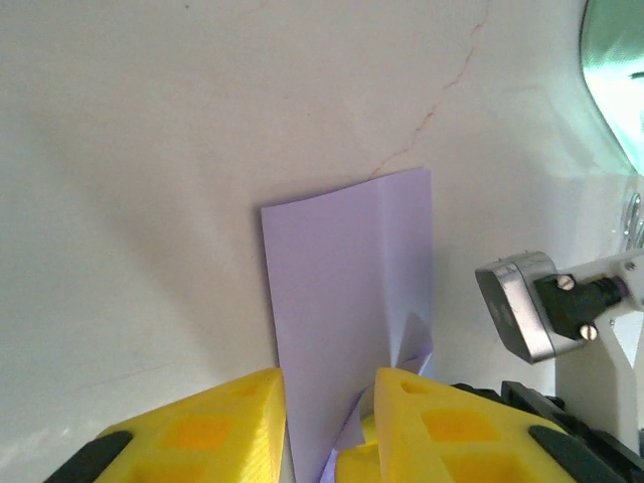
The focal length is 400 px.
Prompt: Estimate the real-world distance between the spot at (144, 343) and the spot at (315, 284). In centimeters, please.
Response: 7

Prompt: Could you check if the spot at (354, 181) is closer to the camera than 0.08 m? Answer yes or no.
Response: no

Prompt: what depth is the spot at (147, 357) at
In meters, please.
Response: 0.12

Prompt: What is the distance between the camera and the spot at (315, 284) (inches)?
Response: 6

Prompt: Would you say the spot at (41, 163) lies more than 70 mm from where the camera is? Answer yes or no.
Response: yes

